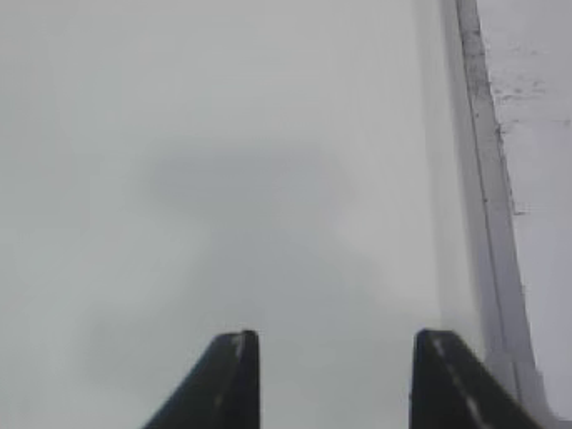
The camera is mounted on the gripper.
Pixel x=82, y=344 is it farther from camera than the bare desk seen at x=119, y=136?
No.
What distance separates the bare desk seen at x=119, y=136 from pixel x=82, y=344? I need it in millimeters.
116 millimeters.
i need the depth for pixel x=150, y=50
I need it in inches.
17.7 inches.
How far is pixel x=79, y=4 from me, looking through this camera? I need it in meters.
0.482 meters.
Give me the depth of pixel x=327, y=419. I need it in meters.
0.309 meters.
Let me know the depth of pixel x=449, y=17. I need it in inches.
17.0 inches.
